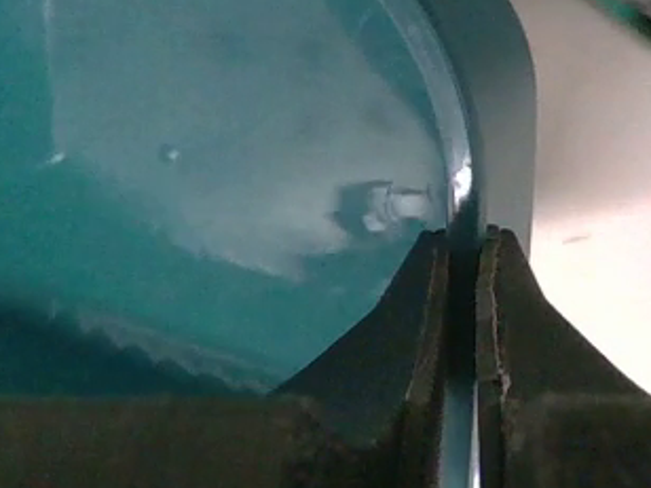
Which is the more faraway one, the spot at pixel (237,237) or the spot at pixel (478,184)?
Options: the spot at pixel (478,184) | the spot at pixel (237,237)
the spot at pixel (237,237)
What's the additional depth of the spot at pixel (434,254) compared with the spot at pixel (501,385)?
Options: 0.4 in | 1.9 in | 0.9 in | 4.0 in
1.9 in
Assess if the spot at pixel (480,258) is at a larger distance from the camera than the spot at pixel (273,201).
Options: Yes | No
No
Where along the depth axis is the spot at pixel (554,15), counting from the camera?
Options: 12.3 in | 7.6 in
12.3 in
